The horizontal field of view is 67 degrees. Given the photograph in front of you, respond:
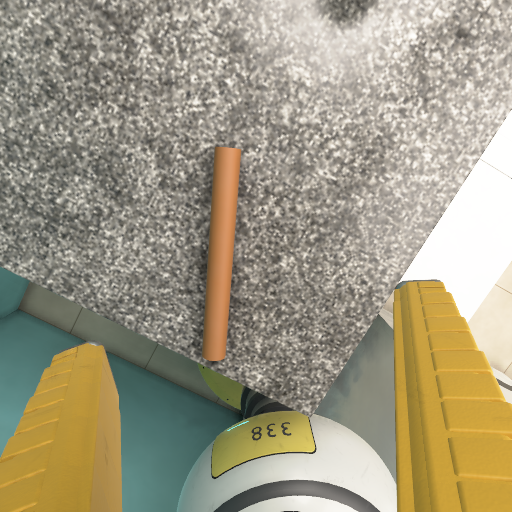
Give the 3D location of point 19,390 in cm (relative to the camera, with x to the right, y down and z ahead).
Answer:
(-65.3, 37.1, 105.7)

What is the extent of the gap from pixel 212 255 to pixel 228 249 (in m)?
0.017

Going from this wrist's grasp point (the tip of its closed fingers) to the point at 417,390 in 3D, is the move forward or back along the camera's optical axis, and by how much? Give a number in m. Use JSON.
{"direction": "back", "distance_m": 0.077}

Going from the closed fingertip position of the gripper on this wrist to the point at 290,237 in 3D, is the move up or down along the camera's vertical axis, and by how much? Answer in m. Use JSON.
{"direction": "up", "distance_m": 0.056}

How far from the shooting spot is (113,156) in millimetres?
386

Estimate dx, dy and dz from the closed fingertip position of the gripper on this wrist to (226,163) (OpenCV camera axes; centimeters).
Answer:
(-2.7, -12.4, 19.9)

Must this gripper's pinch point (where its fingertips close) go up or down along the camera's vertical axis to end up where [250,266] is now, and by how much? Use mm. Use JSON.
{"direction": "up", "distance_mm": 25}

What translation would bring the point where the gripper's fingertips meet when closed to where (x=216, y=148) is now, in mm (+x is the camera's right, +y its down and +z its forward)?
(-36, -139, 201)

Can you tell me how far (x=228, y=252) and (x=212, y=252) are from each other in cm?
1.6

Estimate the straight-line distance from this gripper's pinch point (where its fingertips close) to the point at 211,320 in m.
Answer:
0.240

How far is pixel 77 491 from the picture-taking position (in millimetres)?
80

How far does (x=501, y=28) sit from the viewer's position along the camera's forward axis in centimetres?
36.5

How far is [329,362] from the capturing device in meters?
0.438

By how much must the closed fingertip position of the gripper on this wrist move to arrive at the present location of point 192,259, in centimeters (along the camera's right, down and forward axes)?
(-6.6, -3.3, 24.6)

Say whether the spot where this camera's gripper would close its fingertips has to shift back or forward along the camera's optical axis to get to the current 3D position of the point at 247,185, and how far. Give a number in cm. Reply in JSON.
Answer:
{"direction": "forward", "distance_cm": 22.9}

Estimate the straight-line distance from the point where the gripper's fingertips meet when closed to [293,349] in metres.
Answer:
0.282

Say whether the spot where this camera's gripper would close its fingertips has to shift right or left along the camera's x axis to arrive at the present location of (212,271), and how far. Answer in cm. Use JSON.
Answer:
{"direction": "left", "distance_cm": 4.3}

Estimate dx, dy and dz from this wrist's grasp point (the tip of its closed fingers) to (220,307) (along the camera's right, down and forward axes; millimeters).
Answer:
(-35, 17, 231)

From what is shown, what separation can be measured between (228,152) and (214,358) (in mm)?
213

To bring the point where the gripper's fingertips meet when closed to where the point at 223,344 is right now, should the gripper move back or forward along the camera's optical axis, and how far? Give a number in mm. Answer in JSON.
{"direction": "forward", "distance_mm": 245}
